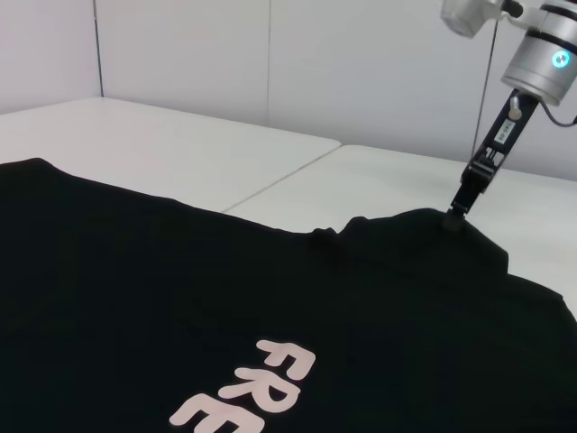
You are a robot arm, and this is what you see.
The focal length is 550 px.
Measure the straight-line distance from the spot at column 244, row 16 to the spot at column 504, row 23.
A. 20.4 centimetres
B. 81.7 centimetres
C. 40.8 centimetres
C. 40.8 centimetres
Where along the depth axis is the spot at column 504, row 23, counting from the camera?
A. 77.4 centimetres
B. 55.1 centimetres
A. 77.4 centimetres
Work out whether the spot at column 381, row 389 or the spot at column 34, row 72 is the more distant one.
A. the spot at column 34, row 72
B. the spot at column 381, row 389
A. the spot at column 34, row 72
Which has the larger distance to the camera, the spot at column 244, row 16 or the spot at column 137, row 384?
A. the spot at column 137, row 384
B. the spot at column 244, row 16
B. the spot at column 244, row 16
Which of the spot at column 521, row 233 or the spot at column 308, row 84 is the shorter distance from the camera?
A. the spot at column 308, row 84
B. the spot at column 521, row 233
B. the spot at column 521, row 233
